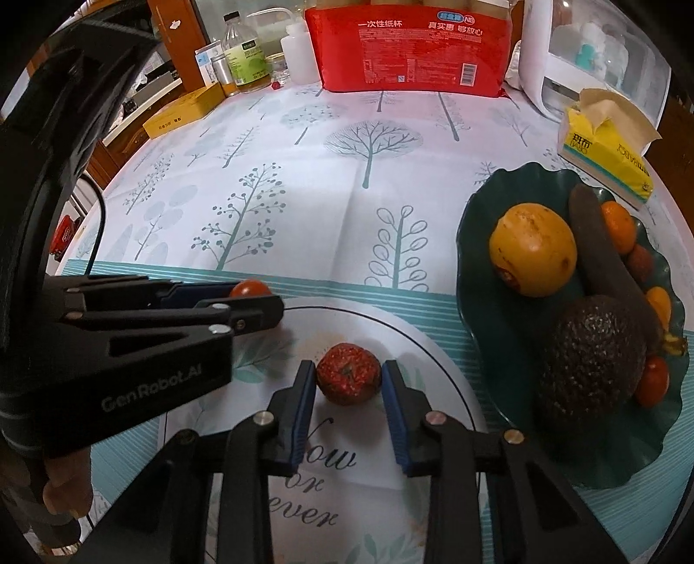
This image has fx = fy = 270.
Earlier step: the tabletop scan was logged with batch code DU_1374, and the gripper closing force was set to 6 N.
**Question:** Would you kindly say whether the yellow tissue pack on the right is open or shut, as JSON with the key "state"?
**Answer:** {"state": "open"}

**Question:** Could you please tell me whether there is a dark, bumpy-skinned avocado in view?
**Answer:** Yes, there is a dark, bumpy-skinned avocado in view.

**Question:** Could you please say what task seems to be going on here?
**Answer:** Grippers seem to be picking up and moving small reddish, fruit-like items over a plate.

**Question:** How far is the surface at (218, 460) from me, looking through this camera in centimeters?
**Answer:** 6 cm.

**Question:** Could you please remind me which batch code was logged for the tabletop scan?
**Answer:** Batch code DU_1374

